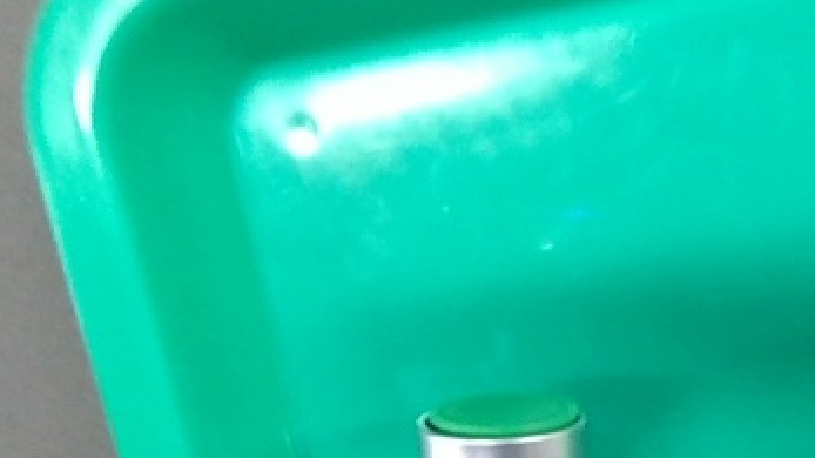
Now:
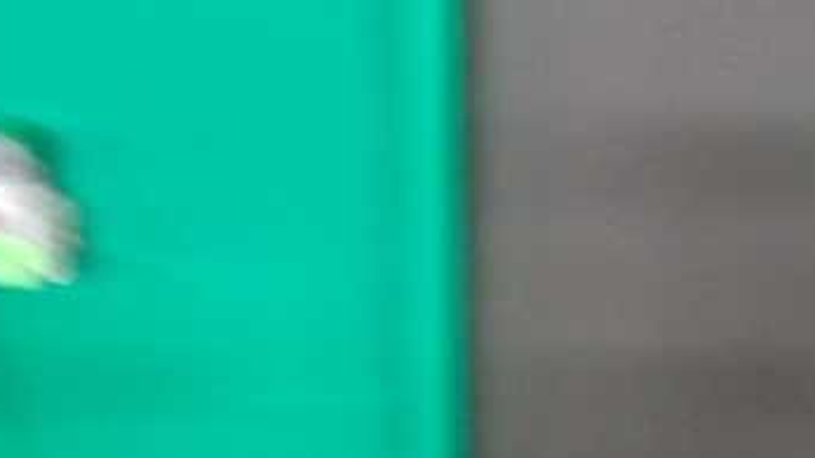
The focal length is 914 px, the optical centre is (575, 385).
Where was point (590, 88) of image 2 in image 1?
out of view
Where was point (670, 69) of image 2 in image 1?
out of view
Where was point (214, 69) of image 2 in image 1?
out of view
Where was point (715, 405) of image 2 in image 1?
out of view
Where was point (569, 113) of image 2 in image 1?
out of view
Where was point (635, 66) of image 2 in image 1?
out of view
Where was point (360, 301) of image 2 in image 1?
out of view
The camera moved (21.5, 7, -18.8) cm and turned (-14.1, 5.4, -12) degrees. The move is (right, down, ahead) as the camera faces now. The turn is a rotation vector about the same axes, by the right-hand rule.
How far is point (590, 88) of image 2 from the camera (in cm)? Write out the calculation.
Same point in image 1: out of view, so can't triangulate
Depth by eye ≈ 37.2 cm
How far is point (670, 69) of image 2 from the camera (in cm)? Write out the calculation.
Same point in image 1: out of view, so can't triangulate
Depth by eye ≈ 36.8 cm
